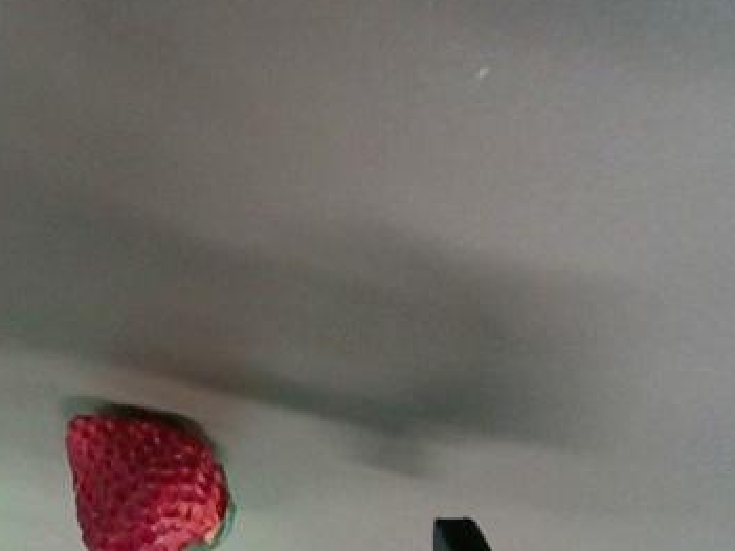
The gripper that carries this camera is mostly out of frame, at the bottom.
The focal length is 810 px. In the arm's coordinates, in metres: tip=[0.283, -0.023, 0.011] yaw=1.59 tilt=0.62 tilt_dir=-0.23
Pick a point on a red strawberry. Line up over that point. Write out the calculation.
Red strawberry: at (149, 482)
Going straight down, the gripper lands at: (196, 535)
Offset right in the image ≈ -0.011 m
Offset up in the image ≈ 0.009 m
Image right, in the arm's axes = (cos(yaw), sin(yaw)) = (cos(1.59), sin(1.59)) = (-0.019, 1.000)
Image up, in the arm's axes = (-sin(yaw), cos(yaw)) = (-1.000, -0.019)
Move = offset right × image right + offset up × image up = -0.011 × (-0.019, 1.000) + 0.009 × (-1.000, -0.019) = (-0.009, -0.011) m
Target = tip + move = (0.283, -0.023) + (-0.009, -0.011) = (0.274, -0.034) m
Distance to move = √((-0.009)² + (-0.011)²) = 0.014 m
Already lined up (within 0.02 m)? 0.014 < 0.02, so yes
